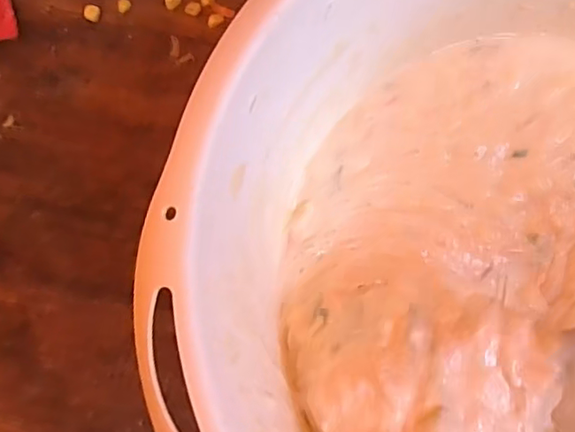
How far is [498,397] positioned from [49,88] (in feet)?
0.77

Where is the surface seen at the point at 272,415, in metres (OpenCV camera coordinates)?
(-0.003, 0.057, 0.166)

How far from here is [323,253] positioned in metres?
0.21

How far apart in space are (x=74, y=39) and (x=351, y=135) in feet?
0.48

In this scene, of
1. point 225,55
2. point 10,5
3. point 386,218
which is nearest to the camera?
point 225,55

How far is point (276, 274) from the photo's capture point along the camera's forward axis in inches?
8.10

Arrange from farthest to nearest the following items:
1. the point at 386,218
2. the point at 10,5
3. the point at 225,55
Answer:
the point at 10,5
the point at 386,218
the point at 225,55

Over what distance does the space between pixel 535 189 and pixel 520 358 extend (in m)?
0.09

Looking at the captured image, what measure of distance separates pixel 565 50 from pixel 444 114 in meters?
0.06

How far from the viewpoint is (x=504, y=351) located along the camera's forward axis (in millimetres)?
150

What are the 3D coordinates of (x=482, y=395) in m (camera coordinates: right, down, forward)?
(0.053, 0.047, 0.150)

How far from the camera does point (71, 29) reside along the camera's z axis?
279 millimetres

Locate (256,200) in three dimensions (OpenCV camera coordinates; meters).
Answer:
(-0.009, -0.005, 0.186)

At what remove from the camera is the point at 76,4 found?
0.921 feet

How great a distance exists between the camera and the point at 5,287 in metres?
0.26

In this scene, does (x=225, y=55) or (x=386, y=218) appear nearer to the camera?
(x=225, y=55)

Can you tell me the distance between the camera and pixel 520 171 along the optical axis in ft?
0.72

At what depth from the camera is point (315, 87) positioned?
19.8 centimetres

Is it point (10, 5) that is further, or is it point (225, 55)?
point (10, 5)

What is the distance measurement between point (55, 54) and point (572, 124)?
23.3 cm

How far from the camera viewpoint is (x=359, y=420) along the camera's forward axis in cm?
15.8

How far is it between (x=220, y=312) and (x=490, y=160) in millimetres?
123
